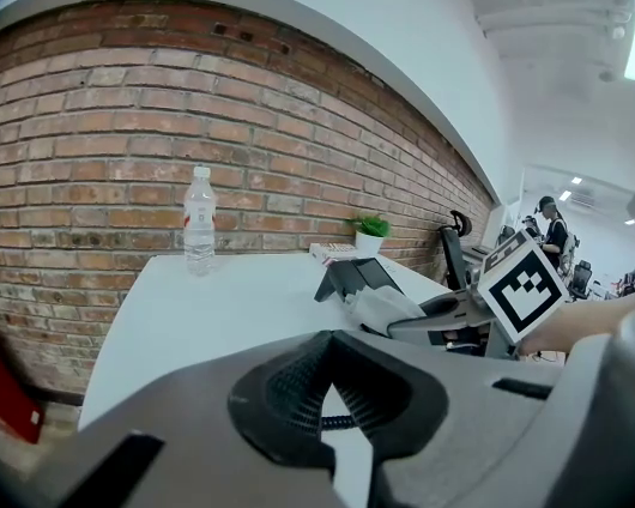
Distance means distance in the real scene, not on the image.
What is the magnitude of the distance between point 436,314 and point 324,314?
0.202 metres

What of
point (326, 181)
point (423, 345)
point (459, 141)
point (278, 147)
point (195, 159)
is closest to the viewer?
point (423, 345)

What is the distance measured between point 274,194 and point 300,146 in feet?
0.541

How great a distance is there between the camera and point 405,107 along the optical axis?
612 millimetres

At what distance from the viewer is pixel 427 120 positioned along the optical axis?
70.3 cm

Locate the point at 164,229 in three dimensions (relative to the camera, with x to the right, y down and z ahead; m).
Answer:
(-0.400, -0.059, 0.395)

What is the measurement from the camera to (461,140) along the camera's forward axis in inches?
27.83

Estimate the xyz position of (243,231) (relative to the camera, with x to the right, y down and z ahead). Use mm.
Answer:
(-214, -63, 506)

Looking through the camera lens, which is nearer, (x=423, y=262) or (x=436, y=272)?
(x=423, y=262)

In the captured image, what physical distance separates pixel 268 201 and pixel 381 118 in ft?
1.822

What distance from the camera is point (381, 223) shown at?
2.037 ft

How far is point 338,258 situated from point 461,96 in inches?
42.44

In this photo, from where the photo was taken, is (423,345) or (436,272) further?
(436,272)

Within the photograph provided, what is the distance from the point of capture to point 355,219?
69.5 cm

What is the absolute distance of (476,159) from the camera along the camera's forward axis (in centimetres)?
86.1

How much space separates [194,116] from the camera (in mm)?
331

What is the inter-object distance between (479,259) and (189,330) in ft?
6.000

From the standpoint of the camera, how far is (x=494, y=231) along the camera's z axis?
75.34 inches

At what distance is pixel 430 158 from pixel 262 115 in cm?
88.7

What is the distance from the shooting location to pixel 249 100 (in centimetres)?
37.4

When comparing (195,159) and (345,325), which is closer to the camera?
(345,325)

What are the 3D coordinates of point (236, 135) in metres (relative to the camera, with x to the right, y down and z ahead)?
(-0.216, -0.306, 0.400)

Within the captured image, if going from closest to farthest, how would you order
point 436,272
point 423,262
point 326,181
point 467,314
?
1. point 467,314
2. point 326,181
3. point 423,262
4. point 436,272
